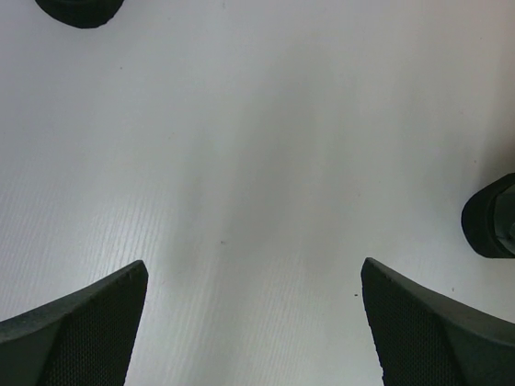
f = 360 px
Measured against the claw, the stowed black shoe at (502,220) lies right.
